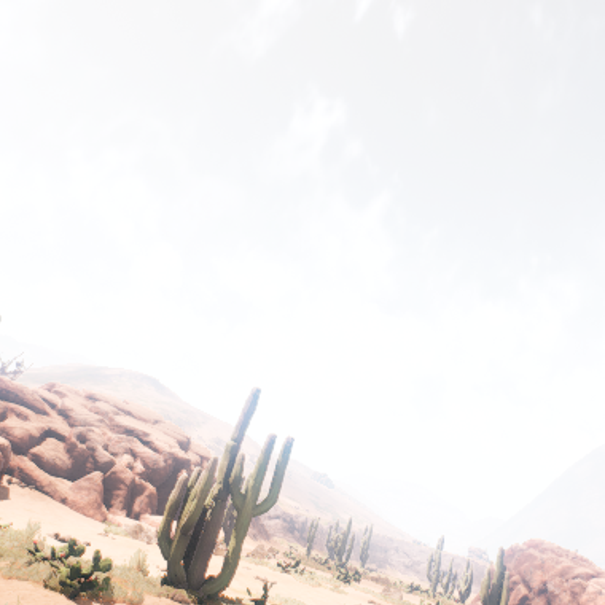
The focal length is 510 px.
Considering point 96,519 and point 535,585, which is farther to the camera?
point 535,585

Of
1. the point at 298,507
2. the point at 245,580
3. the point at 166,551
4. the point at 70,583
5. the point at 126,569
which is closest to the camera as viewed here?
the point at 70,583

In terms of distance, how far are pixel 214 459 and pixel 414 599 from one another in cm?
2255

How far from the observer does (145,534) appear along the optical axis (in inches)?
615

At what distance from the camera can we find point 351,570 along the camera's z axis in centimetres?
3753

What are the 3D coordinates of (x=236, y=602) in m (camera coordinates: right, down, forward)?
(-1.09, 5.40, 9.48)

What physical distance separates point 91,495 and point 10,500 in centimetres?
362

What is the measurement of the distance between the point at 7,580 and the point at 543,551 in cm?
2998

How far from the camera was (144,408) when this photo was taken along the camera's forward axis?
28.1 meters

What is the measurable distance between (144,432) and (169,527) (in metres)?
13.1

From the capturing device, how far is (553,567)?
2705 centimetres

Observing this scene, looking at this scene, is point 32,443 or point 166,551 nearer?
point 166,551

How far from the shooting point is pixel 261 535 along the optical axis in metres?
39.5

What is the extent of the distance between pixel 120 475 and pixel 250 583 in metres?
8.39

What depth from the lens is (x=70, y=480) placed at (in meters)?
19.8

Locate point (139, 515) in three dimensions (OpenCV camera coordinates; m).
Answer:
(-5.57, 7.56, 19.11)

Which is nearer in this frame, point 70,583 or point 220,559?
point 70,583

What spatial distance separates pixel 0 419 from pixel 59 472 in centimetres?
288

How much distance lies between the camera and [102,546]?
12169mm

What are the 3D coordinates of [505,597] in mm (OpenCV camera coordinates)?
(7960, 11419, 19020)

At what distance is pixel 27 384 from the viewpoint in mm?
77755

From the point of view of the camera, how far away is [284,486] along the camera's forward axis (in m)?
79.0

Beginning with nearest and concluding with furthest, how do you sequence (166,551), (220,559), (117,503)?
1. (166,551)
2. (220,559)
3. (117,503)
